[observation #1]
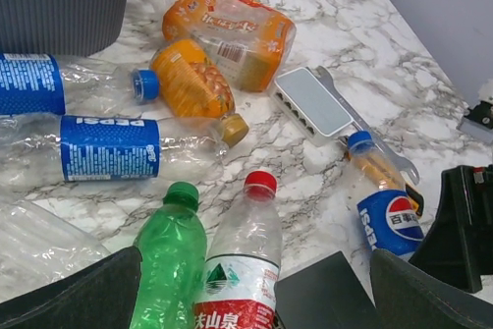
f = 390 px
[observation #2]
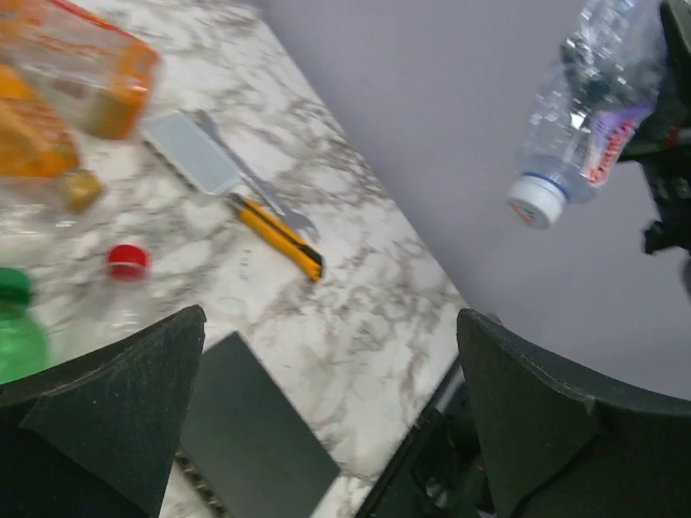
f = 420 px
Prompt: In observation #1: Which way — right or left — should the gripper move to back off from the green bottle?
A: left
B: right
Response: B

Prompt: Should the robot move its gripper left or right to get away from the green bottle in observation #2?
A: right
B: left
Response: A

